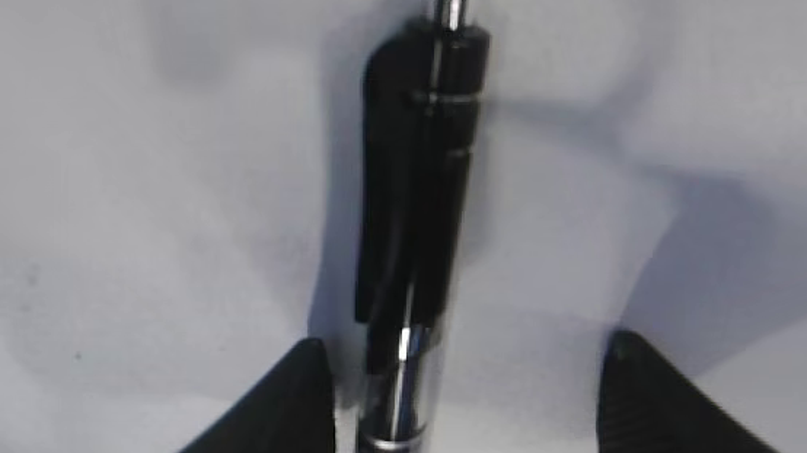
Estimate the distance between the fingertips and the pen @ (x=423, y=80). Approx. 5.1 centimeters.
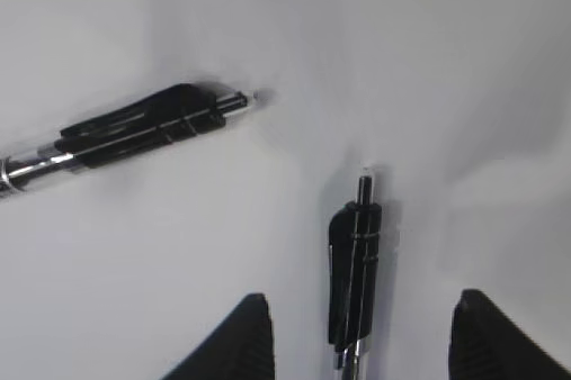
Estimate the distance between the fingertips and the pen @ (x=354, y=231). Approx. 4.6 centimeters.
